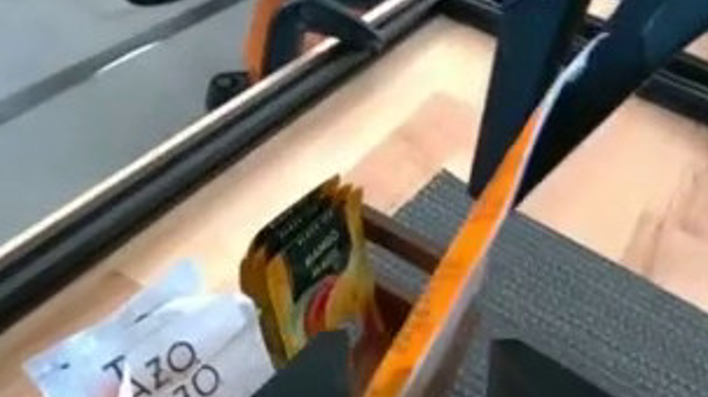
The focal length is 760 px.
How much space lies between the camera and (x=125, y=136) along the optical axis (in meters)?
1.852

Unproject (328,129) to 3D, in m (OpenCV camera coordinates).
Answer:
(-0.016, -0.043, 0.486)

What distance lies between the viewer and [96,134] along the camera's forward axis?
6.050 feet

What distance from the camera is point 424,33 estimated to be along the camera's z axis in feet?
2.000

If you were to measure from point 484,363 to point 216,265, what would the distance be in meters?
0.140

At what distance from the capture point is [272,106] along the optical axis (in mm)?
467

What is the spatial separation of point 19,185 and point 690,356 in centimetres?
156.3

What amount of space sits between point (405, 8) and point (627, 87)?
0.496 meters

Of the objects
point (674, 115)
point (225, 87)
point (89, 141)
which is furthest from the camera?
point (225, 87)

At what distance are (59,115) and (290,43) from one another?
1.497 metres

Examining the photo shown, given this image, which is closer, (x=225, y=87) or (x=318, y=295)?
(x=318, y=295)

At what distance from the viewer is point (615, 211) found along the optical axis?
0.472 m

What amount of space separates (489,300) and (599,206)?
0.416ft

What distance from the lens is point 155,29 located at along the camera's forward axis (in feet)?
7.497

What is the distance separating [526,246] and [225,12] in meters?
2.157

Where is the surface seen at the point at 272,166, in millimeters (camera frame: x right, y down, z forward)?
(-48, -18, 446)

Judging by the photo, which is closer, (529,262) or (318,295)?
(318,295)

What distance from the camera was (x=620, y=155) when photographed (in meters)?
0.523

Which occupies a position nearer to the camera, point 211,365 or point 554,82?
point 554,82

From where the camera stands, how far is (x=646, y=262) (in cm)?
43.7

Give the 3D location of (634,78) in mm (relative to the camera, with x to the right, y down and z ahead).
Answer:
(48, -21, 131)

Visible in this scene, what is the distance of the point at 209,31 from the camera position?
2.322 metres

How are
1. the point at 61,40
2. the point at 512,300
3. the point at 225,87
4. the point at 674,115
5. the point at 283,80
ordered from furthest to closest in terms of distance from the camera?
1. the point at 61,40
2. the point at 225,87
3. the point at 674,115
4. the point at 283,80
5. the point at 512,300
